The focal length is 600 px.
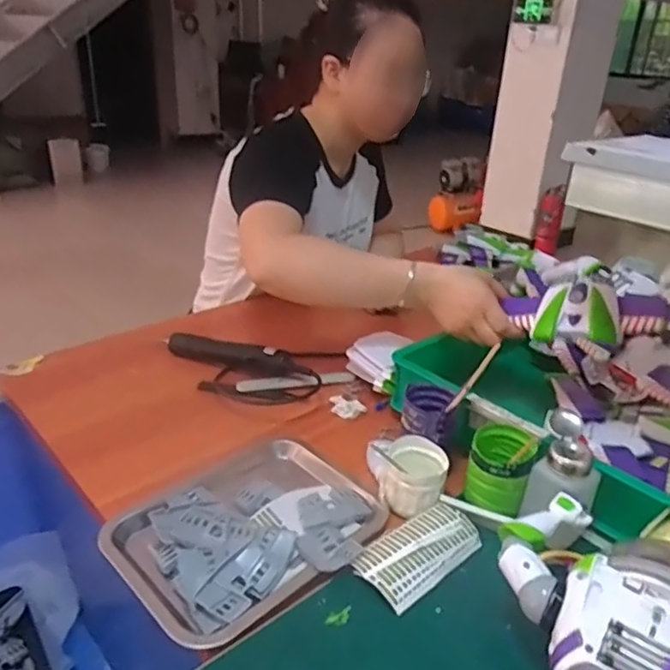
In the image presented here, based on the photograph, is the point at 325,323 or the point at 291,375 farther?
the point at 325,323

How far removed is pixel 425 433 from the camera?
0.65 metres

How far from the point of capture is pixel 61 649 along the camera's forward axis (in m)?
0.86

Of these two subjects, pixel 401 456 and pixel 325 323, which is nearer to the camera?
pixel 401 456

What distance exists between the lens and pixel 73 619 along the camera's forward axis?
897 mm

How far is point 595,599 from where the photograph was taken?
1.411 feet

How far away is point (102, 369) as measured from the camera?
86.7 cm

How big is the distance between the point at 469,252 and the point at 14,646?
1069 mm

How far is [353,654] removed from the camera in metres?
0.49

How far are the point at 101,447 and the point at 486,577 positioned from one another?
1.516 ft

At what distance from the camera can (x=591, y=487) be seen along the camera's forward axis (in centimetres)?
58.3

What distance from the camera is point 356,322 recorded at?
108.3cm

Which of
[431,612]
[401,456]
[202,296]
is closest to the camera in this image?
[431,612]

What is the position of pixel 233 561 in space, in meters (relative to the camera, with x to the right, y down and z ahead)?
(-0.093, 0.208, 0.550)

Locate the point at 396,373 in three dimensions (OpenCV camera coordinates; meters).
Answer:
(0.080, 0.050, 0.788)

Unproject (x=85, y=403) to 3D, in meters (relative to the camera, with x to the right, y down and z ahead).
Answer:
(-0.336, 0.092, 0.806)

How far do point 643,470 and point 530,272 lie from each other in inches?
16.82

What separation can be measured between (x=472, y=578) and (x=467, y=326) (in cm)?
31.2

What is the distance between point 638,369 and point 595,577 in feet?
1.49

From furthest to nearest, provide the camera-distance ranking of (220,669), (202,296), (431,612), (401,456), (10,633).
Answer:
(202,296), (10,633), (401,456), (431,612), (220,669)

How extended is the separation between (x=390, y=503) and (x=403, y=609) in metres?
0.14

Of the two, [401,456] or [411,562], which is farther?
[401,456]

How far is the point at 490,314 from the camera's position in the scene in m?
0.74
